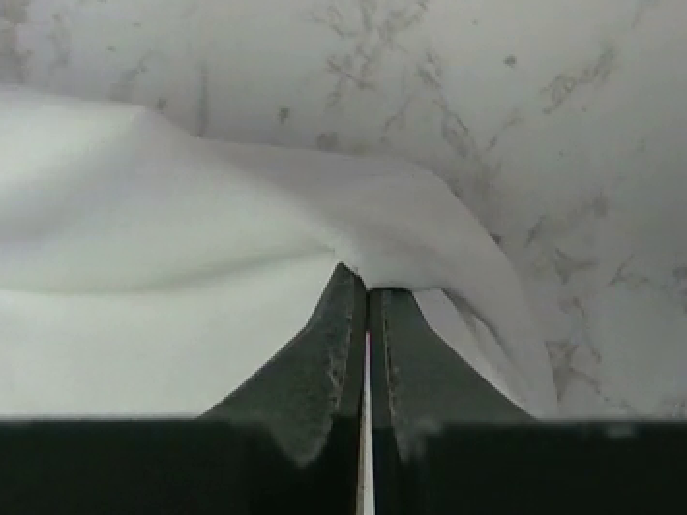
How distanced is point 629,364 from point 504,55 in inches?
5.58

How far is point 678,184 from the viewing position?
287mm

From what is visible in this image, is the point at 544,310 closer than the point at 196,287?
No

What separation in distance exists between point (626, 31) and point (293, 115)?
163 mm

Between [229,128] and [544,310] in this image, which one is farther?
[229,128]

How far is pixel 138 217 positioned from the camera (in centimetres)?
20.4

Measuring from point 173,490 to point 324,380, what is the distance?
0.058m

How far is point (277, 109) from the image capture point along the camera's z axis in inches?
15.06

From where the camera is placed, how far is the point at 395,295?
0.126 m

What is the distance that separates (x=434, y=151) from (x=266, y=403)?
26.8 cm

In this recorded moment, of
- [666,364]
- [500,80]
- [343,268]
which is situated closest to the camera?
[343,268]

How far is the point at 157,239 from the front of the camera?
0.662 ft

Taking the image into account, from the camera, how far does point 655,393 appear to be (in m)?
0.284

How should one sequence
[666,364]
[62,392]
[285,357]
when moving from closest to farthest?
[285,357]
[62,392]
[666,364]

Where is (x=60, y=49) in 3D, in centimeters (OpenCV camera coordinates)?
(-17.7, -13.0, 47.0)

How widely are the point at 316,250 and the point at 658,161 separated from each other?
170 mm

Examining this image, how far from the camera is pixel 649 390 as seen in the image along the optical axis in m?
0.285

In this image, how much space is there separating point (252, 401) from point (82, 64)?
1.389 feet

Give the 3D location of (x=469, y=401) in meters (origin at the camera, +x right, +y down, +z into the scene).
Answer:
(0.014, 0.015, 0.083)

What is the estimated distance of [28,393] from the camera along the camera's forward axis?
9.00 inches

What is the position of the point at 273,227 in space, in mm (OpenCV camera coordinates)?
(-17, -8, 192)

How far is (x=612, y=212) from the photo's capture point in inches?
11.74

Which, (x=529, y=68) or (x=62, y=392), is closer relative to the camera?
(x=62, y=392)
